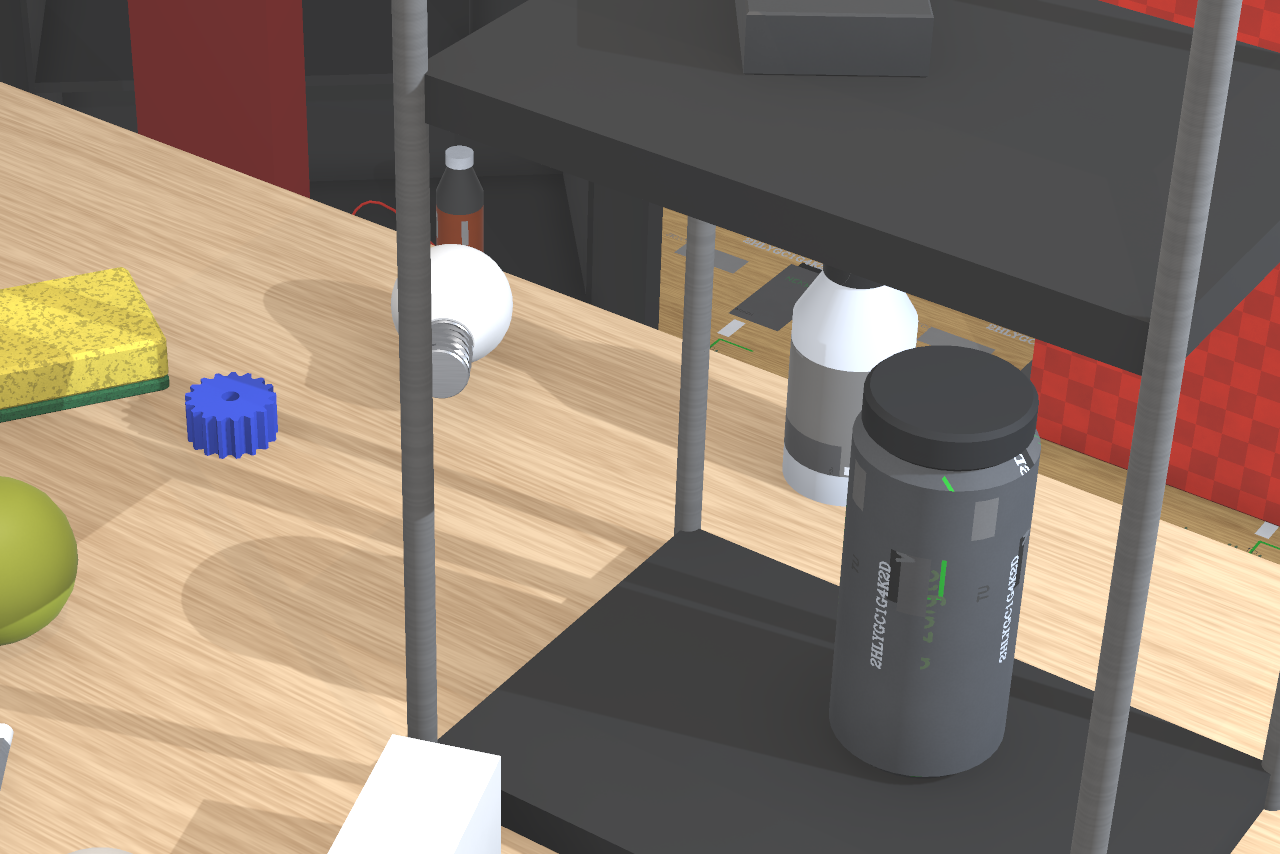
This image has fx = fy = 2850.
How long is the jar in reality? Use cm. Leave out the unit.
16

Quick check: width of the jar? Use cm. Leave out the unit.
6

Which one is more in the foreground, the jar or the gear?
jar

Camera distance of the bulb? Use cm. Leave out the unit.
125

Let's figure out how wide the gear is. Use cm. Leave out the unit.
4

